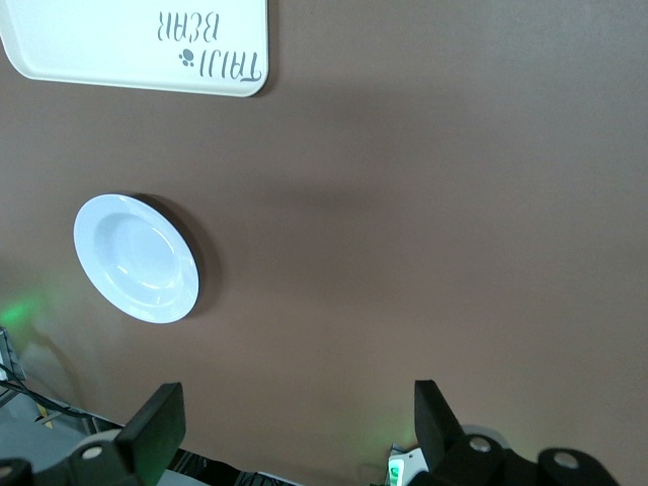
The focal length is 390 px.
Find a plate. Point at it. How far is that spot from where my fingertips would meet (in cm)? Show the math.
Where the fingertips would meet: at (300, 387), depth ≈ 16.4 cm
Plate: at (136, 257), depth ≈ 62.7 cm
Forward = object depth − fingertip depth = 62.7 − 16.4 = 46.3 cm
Right of the fingertips ≈ -29.5 cm
Down from the fingertips ≈ -3.9 cm
Distance = √(forward² + right² + down²) = √(46.3² + (-29.5)² + (-3.9)²) = 55.0 cm
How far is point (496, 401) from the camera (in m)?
0.549
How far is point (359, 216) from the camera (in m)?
0.487
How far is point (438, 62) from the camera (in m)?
0.388
